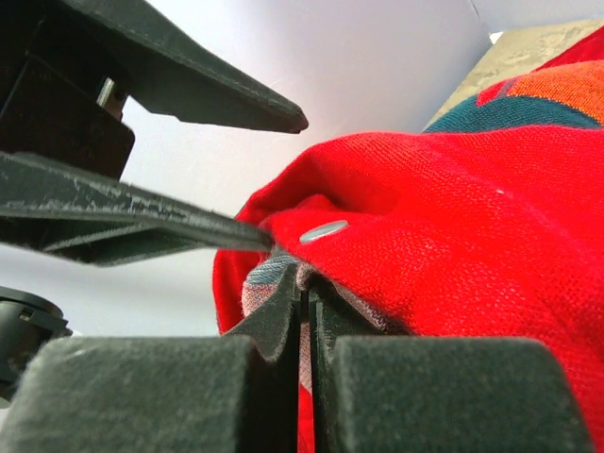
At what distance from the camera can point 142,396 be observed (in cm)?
3.1

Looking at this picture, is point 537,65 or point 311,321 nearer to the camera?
point 311,321

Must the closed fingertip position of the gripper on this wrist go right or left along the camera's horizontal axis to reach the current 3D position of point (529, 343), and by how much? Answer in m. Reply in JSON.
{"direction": "right", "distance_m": 0.022}

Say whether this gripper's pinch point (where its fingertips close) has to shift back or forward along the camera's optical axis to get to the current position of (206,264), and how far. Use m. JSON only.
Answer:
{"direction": "forward", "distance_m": 0.553}

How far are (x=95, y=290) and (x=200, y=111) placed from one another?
0.61m

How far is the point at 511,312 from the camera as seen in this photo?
0.08 m

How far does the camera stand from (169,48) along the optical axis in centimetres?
11.5

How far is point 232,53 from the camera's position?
0.58 metres

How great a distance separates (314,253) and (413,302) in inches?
1.23

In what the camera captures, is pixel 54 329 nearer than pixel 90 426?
No

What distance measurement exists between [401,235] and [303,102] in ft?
1.98

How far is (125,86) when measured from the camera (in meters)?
0.14

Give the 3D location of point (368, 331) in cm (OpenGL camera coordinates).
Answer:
(1.3, -2.2, -8.2)

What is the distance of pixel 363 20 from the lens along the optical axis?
641mm

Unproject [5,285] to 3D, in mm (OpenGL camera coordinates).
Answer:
(-491, -87, -593)

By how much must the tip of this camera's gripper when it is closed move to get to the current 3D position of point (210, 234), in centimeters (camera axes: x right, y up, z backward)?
(-2.9, 1.5, 3.4)

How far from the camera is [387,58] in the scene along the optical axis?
2.237 ft

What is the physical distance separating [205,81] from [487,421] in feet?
0.41

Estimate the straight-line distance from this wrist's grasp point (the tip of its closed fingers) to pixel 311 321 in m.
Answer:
0.06

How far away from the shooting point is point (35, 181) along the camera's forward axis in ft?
0.32

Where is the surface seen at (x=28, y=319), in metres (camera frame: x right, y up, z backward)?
(-0.268, -0.084, -0.350)

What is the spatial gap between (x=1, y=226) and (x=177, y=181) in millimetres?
529

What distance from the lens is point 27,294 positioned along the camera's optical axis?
0.36m

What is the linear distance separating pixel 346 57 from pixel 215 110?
1.918ft

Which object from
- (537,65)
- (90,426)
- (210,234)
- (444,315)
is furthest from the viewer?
(537,65)

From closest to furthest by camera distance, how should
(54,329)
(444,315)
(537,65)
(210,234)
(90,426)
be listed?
(90,426)
(444,315)
(210,234)
(54,329)
(537,65)

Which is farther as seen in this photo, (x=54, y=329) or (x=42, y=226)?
(x=54, y=329)
